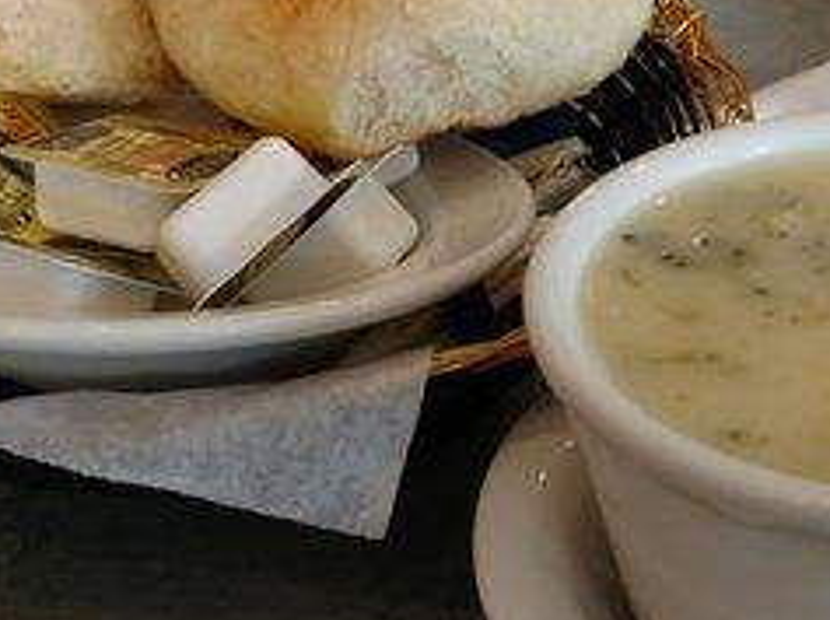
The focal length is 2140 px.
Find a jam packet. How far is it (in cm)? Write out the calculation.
Position in the image: (124, 173)
Opposite edges: (40, 190), (253, 138)
Apparent size = √((253 − 40)² + (190 − 138)²) = 219 px
Actual size ≈ 4.2 cm
Depth = focal length × actual size / apparent size = 2140 × 4.2 / 219 = 41.0 cm
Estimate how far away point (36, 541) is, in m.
0.402
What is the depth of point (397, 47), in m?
0.421
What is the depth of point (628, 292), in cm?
35.1
